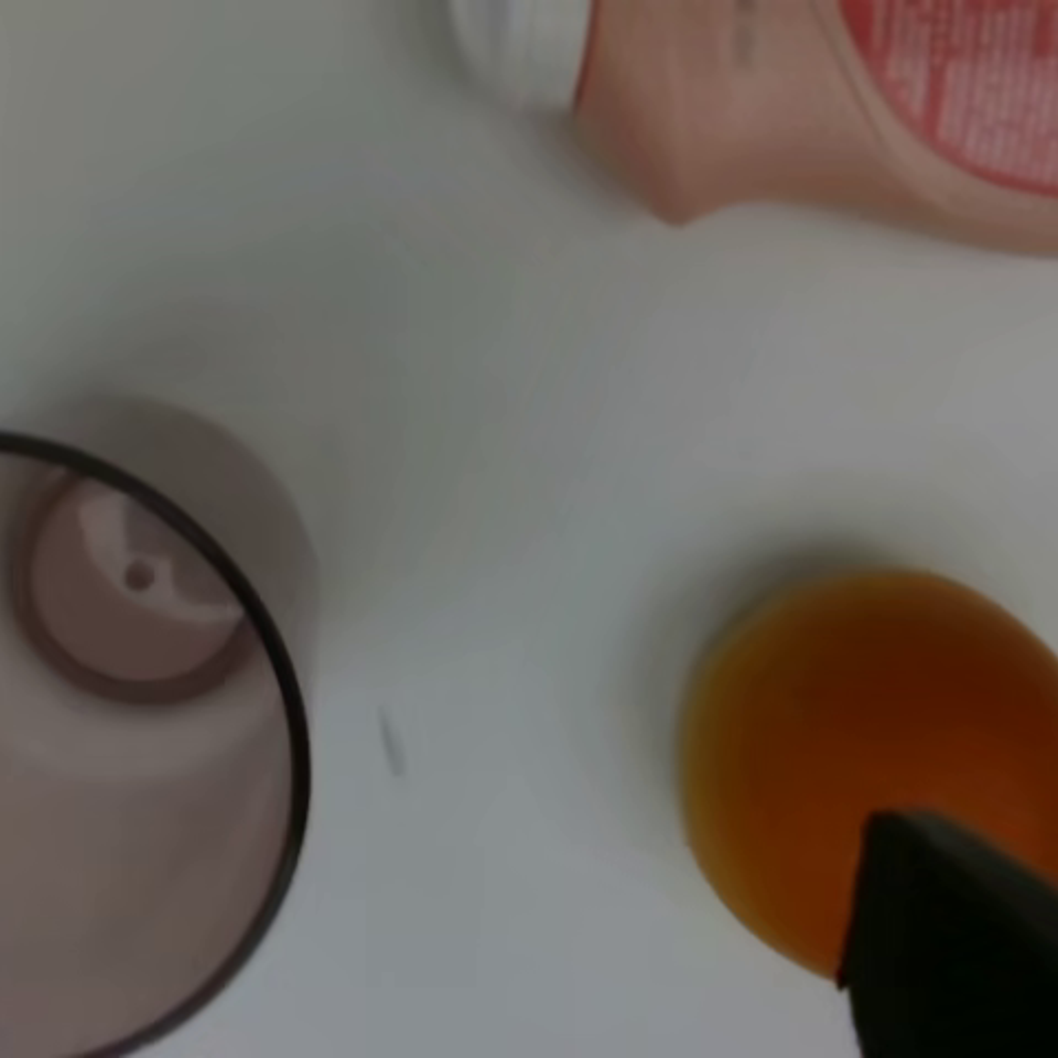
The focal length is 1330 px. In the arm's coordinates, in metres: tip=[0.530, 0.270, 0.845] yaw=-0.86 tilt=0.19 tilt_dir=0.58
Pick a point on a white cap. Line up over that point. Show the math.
White cap: at (525, 45)
Going straight down, the gripper lands at: (376, 558)
Gap right in the image ≈ 0.023 m
Gap up in the image ≈ 0.085 m
Image right, in the arm's axes = (cos(yaw), sin(yaw)) = (cos(-0.86), sin(-0.86)) = (0.652, -0.758)
Image up, in the arm's axes = (-sin(yaw), cos(yaw)) = (0.758, 0.652)
Move = gap right * image right + gap up * image up = 0.023 * (0.652, -0.758) + 0.085 * (0.758, 0.652) = (0.079, 0.038) m
New position = tip + move = (0.530, 0.270) + (0.079, 0.038) = (0.609, 0.308) m
Distance to move = sqrt(0.079^2 + 0.038^2) = 0.088 m
Lined up before the move (within 0.02 m)? 0.088 >= 0.02, so no
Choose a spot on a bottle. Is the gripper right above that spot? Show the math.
Bottle: at (911, 111)
Going straight down, the gripper lands at: (376, 558)
Gap right in the image ≈ 0.077 m
Gap up in the image ≈ 0.074 m
Image right, in the arm's axes = (cos(yaw), sin(yaw)) = (cos(-0.86), sin(-0.86)) = (0.652, -0.758)
Image up, in the arm's axes = (-sin(yaw), cos(yaw)) = (0.758, 0.652)
Move = gap right * image right + gap up * image up = 0.077 * (0.652, -0.758) + 0.074 * (0.758, 0.652) = (0.106, -0.010) m
New position = tip + move = (0.530, 0.270) + (0.106, -0.010) = (0.636, 0.260) m
Distance to move = sqrt(0.106^2 + (-0.010)^2) = 0.106 m
Lined up (within 0.02 m)? 0.106 >= 0.02, so no
